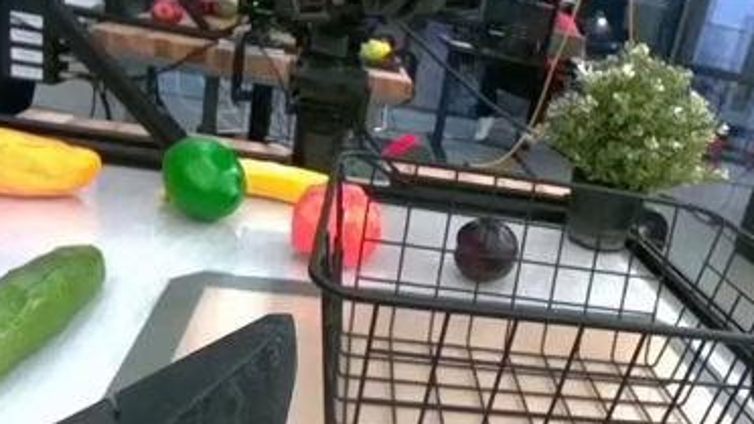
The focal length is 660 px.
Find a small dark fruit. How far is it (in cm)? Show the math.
Location: (485, 238)
Opposite edges: (455, 250), (517, 250)
Size in the image = 517 - 455 = 62 px
Actual size ≈ 5.5 cm
Depth = focal length · actual size / size in the image = 660 · 5.5 / 62 = 58.5 cm
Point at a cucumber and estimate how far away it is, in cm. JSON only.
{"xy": [21, 311], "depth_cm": 35.5}
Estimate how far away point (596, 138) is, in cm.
65.8
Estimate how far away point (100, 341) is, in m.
0.394
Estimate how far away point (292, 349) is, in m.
0.107
